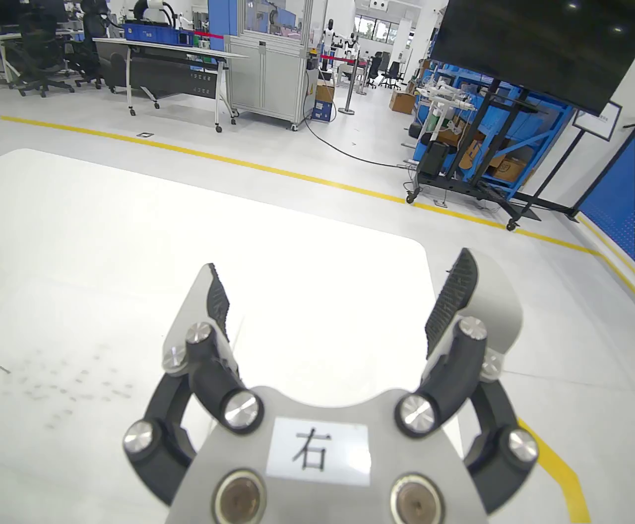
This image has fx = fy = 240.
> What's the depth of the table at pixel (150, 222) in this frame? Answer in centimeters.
Approx. 45.6 cm
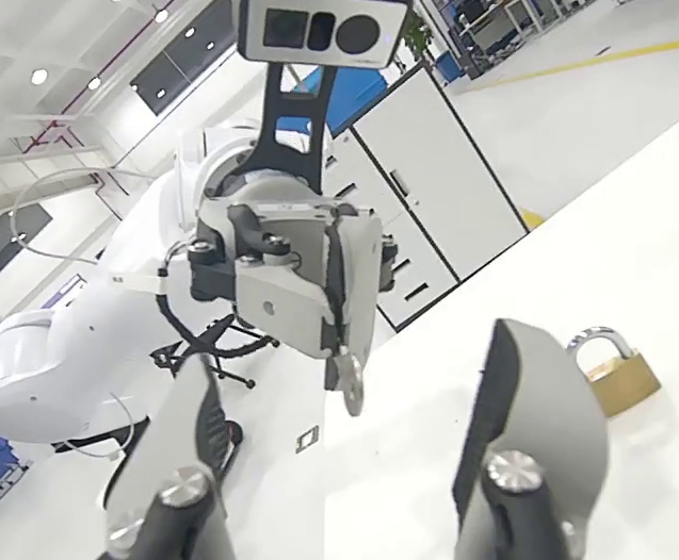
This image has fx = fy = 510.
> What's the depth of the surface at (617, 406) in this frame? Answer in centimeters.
Approx. 32.1 cm
